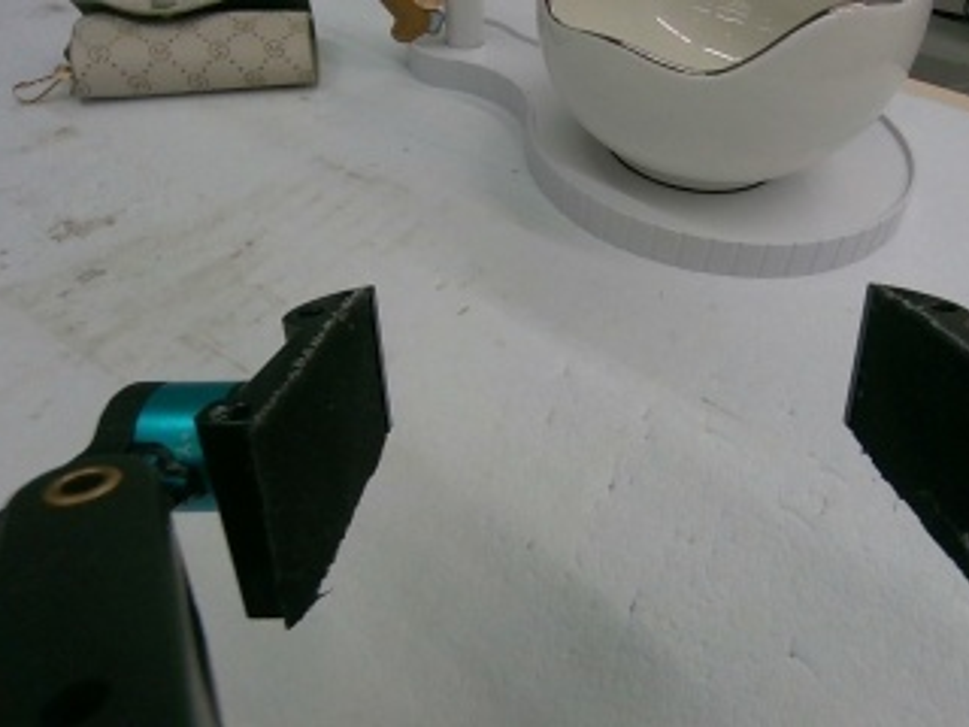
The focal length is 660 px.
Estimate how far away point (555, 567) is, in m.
0.159
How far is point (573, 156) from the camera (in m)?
0.263
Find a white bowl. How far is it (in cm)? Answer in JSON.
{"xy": [719, 89], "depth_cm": 19.6}
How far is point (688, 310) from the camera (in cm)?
22.5
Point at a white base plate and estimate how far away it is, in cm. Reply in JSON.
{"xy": [791, 228], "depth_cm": 24.0}
